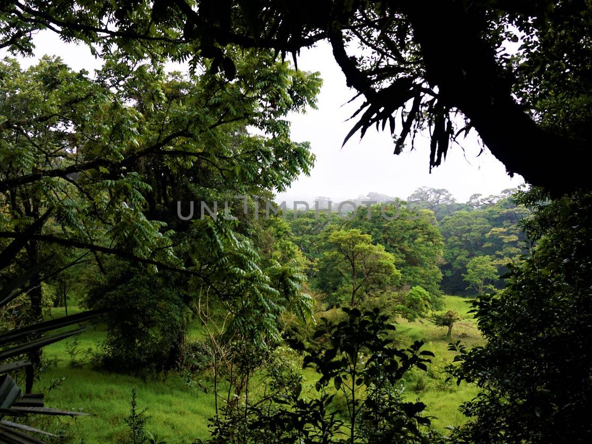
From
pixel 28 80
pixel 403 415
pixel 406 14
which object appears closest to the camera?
pixel 406 14

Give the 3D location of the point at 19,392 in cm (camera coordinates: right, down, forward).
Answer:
(-91, 56, 116)

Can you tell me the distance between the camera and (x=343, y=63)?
190cm

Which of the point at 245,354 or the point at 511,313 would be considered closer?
the point at 511,313

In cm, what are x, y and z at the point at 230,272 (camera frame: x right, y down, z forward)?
(-77, 59, 412)

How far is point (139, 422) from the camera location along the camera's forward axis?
6797 mm

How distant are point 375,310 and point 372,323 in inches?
10.2

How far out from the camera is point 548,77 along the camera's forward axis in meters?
2.86

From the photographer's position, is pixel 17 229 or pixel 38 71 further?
pixel 38 71

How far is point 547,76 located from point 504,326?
219cm

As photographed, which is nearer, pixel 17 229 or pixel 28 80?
pixel 17 229

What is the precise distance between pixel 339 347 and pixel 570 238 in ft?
6.50

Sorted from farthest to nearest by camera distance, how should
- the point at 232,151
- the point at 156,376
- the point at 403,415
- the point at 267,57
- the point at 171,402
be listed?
the point at 156,376 > the point at 171,402 > the point at 232,151 > the point at 267,57 > the point at 403,415

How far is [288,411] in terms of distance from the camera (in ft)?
7.77

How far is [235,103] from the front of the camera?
450cm

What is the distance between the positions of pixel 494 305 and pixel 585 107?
6.07 ft

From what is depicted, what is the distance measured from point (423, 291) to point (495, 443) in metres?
15.9

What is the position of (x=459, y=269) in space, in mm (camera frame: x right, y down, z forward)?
(15867, 4535, 33150)

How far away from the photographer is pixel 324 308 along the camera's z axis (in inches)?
665

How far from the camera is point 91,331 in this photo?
15.0 metres

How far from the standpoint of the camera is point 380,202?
25.4m

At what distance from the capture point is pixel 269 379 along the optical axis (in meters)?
8.36

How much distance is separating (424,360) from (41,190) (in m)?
4.54
